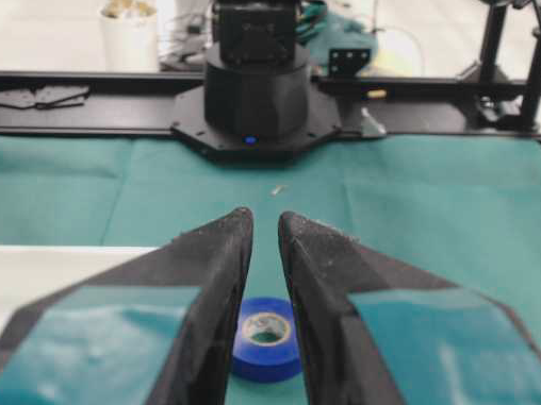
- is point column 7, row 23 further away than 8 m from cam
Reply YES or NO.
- NO.
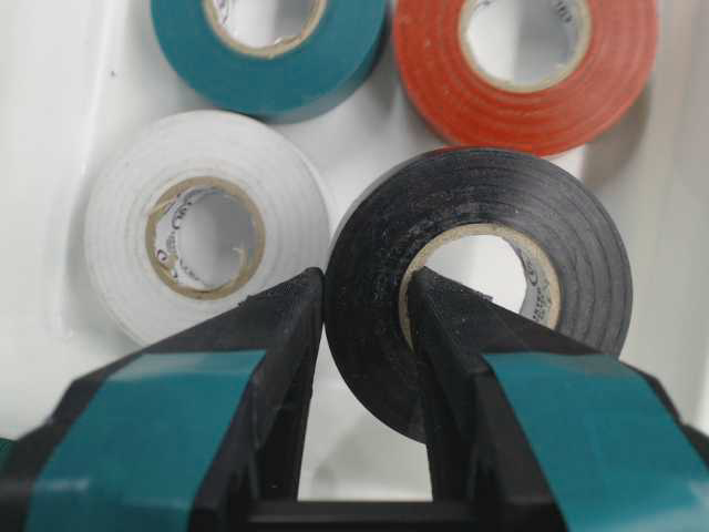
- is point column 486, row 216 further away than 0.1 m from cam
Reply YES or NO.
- YES.
